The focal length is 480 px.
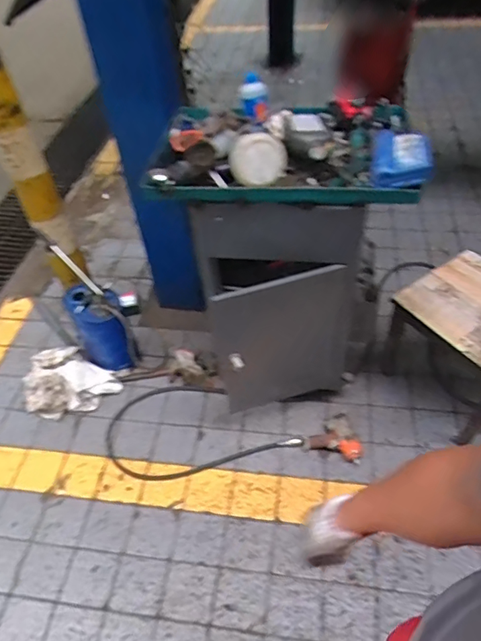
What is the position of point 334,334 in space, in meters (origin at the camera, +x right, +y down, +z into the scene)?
(0.328, 0.048, 1.671)

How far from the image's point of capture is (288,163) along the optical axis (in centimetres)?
122.9

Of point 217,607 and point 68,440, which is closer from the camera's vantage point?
point 217,607

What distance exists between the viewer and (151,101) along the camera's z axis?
1501 millimetres

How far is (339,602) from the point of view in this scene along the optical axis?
1.35 meters

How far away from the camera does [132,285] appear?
2.17 metres

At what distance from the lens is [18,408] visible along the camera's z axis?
1.85 meters

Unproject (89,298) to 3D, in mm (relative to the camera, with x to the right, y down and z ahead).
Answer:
(-561, -81, 1780)

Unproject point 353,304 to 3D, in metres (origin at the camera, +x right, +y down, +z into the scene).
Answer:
(0.385, -0.054, 1.636)

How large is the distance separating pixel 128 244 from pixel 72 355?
2.578 ft

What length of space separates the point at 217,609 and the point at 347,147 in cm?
133.0

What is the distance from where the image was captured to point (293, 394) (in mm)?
1753

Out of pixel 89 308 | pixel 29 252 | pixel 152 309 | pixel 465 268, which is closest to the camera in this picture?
pixel 465 268

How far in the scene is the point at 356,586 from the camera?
54.26 inches

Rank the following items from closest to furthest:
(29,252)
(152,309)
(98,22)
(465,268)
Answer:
(98,22)
(465,268)
(152,309)
(29,252)

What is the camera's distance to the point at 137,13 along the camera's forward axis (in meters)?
1.30

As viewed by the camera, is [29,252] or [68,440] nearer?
[68,440]

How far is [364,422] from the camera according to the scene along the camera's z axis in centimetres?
170.1

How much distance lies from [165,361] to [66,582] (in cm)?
86.6

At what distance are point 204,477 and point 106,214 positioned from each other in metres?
1.77

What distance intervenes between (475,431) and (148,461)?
1151 millimetres

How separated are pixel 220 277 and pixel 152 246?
64.3 cm
